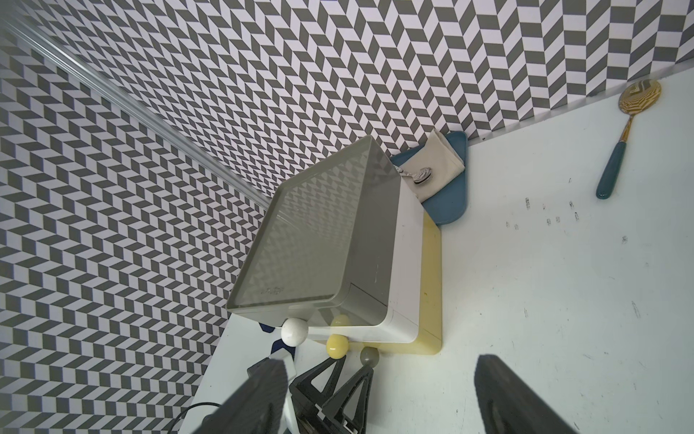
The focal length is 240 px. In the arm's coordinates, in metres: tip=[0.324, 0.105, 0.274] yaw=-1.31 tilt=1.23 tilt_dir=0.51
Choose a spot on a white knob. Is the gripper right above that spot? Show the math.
White knob: at (295, 327)
Where the gripper would land: (502, 417)
Error right in the picture ≈ -0.147 m
Error up in the picture ≈ 0.063 m
Picture right, in the arm's axes = (cos(yaw), sin(yaw)) = (cos(-1.31), sin(-1.31)) = (0.258, -0.966)
Picture up, in the arm's axes = (-sin(yaw), cos(yaw)) = (0.966, 0.258)
Move = error right × picture right + error up × picture up = -0.147 × (0.258, -0.966) + 0.063 × (0.966, 0.258) = (0.023, 0.158) m
New position = tip + move = (0.324, 0.105) + (0.023, 0.158) = (0.347, 0.263) m
Distance to move = √(0.023² + 0.158²) = 0.160 m
Lined up (within 0.02 m)? 0.160 ≥ 0.02, so no
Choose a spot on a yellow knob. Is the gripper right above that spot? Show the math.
Yellow knob: at (338, 344)
Where the gripper would land: (502, 417)
Error right in the picture ≈ -0.147 m
Error up in the picture ≈ 0.065 m
Picture right, in the arm's axes = (cos(yaw), sin(yaw)) = (cos(-1.31), sin(-1.31)) = (0.258, -0.966)
Picture up, in the arm's axes = (-sin(yaw), cos(yaw)) = (0.966, 0.258)
Move = error right × picture right + error up × picture up = -0.147 × (0.258, -0.966) + 0.065 × (0.966, 0.258) = (0.025, 0.159) m
New position = tip + move = (0.324, 0.105) + (0.025, 0.159) = (0.349, 0.264) m
Distance to move = √(0.025² + 0.159²) = 0.161 m
Lined up (within 0.02 m)? 0.161 ≥ 0.02, so no
